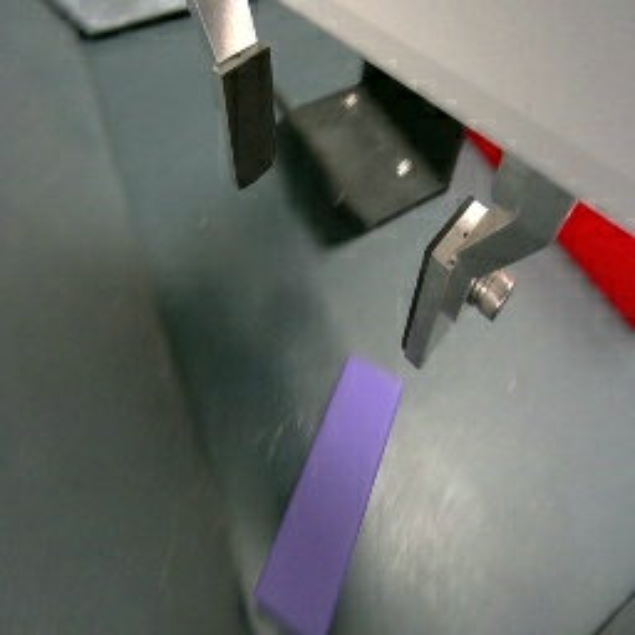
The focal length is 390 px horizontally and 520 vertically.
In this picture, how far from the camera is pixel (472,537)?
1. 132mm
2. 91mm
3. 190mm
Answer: 3
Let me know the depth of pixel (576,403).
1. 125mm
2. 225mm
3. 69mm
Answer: 2
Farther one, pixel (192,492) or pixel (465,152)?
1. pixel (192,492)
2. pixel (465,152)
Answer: 2
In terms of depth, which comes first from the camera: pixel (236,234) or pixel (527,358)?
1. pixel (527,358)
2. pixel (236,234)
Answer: 1
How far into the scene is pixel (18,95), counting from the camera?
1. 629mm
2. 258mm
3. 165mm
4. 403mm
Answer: 2
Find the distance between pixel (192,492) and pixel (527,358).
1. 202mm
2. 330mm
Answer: 1
